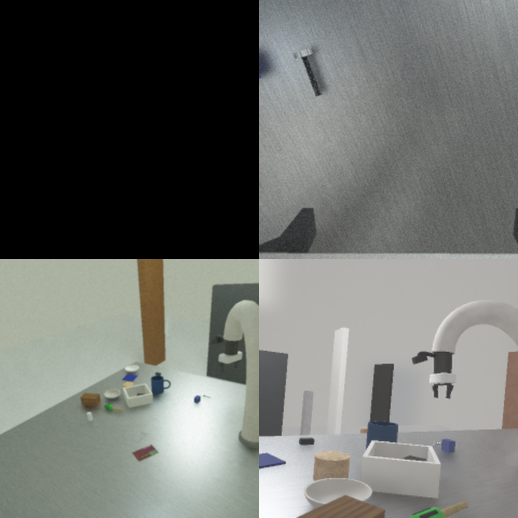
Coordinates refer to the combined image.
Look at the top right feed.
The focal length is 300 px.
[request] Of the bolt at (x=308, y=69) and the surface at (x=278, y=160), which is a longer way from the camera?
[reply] surface at (x=278, y=160)
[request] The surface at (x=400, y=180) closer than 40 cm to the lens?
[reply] yep
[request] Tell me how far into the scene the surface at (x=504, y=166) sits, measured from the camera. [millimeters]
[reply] 266
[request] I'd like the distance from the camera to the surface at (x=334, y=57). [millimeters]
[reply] 250
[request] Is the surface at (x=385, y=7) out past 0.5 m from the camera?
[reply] nope
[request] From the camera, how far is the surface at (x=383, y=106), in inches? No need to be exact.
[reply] 10
